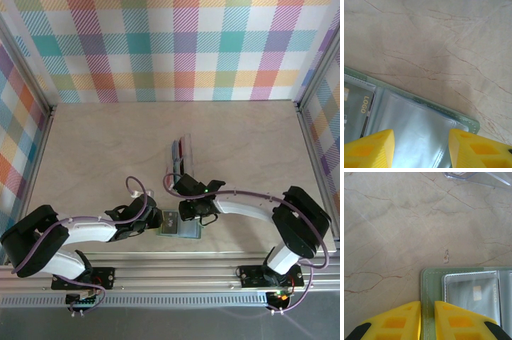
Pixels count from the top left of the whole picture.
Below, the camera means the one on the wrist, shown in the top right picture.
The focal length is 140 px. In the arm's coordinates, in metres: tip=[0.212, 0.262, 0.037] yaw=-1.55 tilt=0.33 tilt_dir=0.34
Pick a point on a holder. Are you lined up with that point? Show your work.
Holder: pixel (462, 117)
Spot straight below the gripper: (423, 124)
Gap right in the image ≈ 0.033 m
Gap up in the image ≈ 0.003 m
Image right, in the arm's axes = (cos(yaw), sin(yaw)) = (cos(-1.55), sin(-1.55)) = (0.021, -1.000)
Image up, in the arm's axes = (-sin(yaw), cos(yaw)) = (1.000, 0.021)
Move = gap right × image right + gap up × image up = 0.033 × (0.021, -1.000) + 0.003 × (1.000, 0.021) = (0.004, -0.033) m
Target = tip + move = (0.212, 0.262) + (0.004, -0.033) = (0.216, 0.229) m
Length of the move = √(0.004² + (-0.033)²) = 0.033 m
Lined up (within 0.02 m)? 0.033 ≥ 0.02, so no
